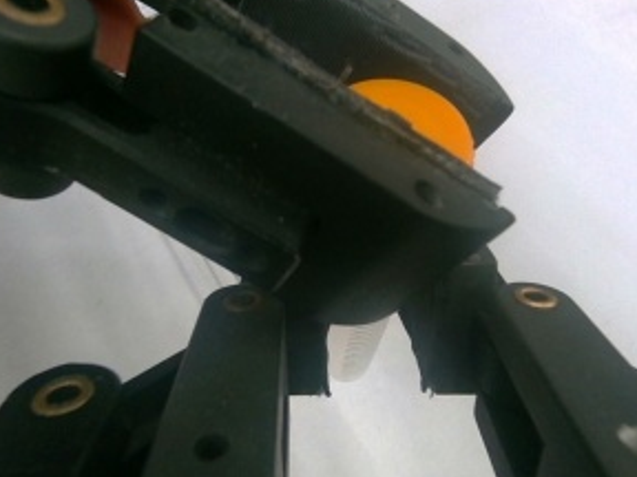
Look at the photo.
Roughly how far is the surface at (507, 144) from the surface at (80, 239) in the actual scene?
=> 215 millimeters.
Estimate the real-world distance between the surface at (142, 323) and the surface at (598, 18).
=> 322 millimeters.
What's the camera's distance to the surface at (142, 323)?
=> 202 millimeters.
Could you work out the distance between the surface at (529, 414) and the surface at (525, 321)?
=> 13 millimeters.
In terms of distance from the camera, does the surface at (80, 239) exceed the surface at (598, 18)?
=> No.
